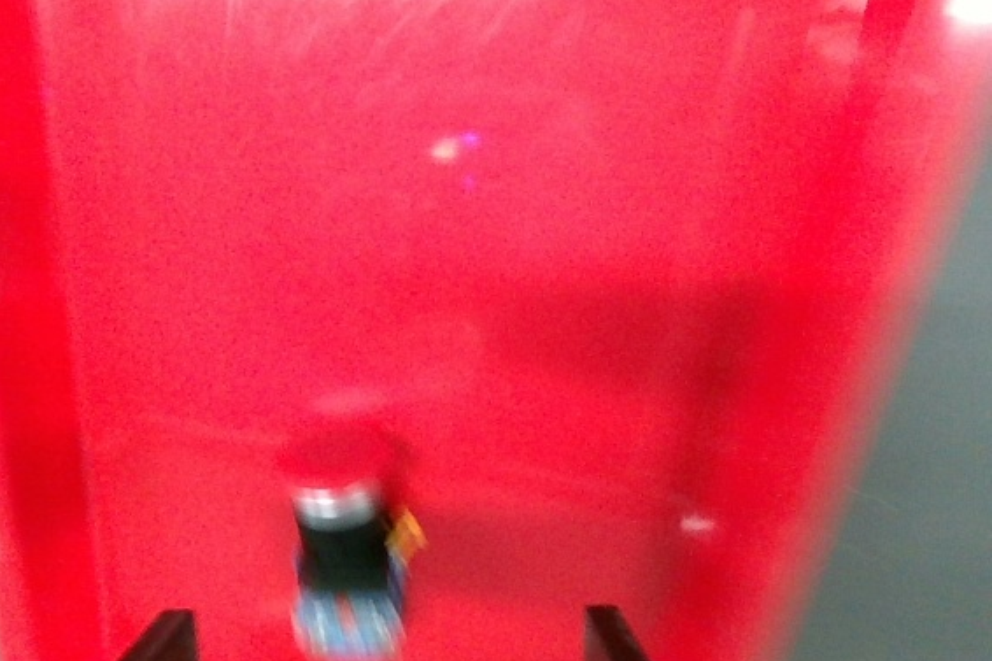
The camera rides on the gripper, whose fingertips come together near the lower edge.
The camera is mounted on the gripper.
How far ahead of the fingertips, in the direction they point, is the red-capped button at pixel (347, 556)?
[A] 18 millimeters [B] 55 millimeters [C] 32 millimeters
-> B
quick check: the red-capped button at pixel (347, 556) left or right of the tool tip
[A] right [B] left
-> B
